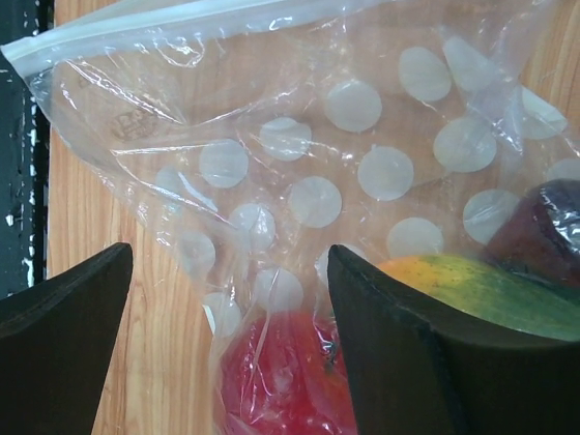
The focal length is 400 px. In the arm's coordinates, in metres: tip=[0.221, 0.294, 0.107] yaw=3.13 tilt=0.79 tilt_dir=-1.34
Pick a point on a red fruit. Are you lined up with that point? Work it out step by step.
Red fruit: pixel (286, 399)
Going straight down, the gripper lands at: (271, 219)
Gap right in the picture ≈ 0.020 m
Gap up in the picture ≈ -0.068 m
Picture right, in the arm's axes = (cos(yaw), sin(yaw)) = (cos(3.13), sin(3.13)) = (-1.000, 0.012)
Picture up, in the arm's axes = (-sin(yaw), cos(yaw)) = (-0.012, -1.000)
Move = gap right × picture right + gap up × picture up = 0.020 × (-1.000, 0.012) + (-0.068) × (-0.012, -1.000) = (-0.019, 0.068) m
New position = tip + move = (0.221, 0.294) + (-0.019, 0.068) = (0.202, 0.362) m
Length of the move = √((-0.019)² + 0.068²) = 0.071 m
Lined up (within 0.02 m)? 0.071 ≥ 0.02, so no
